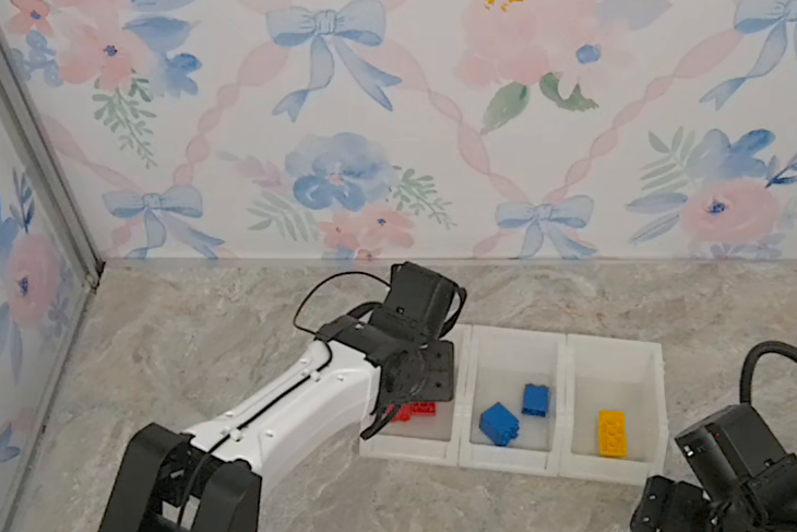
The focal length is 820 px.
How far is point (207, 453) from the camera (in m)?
0.530
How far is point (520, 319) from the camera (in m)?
1.170
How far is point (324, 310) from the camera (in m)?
1.179
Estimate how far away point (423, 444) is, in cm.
98.0
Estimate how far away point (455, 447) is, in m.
0.976
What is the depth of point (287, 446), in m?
0.572
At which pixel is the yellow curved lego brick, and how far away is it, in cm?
(614, 429), 102.7 cm
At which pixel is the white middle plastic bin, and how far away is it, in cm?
(515, 380), 108.8 cm
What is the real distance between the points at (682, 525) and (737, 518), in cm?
8.1
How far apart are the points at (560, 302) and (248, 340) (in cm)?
45.2
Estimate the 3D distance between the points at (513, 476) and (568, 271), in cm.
37.2
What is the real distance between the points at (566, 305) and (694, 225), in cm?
23.3
